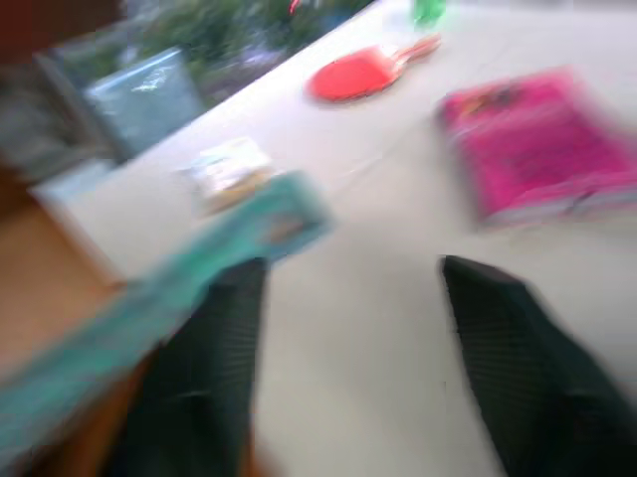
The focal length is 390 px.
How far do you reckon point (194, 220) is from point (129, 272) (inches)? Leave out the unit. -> 3.8
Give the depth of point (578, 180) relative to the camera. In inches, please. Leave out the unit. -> 14.4
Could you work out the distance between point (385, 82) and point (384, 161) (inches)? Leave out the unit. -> 7.9
